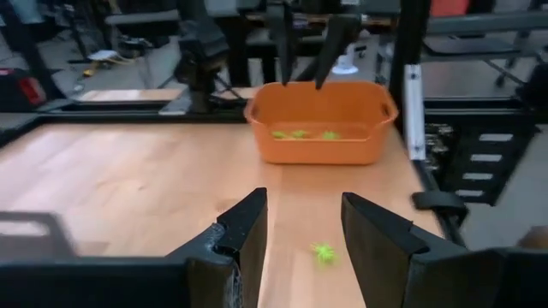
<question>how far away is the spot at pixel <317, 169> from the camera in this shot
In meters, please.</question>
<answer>0.409 m</answer>
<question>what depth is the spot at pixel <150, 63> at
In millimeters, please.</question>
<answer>4131 mm</answer>
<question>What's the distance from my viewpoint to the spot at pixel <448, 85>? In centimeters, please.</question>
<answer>276.5 cm</answer>
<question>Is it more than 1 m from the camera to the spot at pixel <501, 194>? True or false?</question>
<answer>false</answer>
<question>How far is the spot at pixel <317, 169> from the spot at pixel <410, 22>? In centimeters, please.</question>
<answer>26.3 cm</answer>
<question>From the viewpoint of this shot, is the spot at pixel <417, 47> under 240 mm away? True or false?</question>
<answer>false</answer>
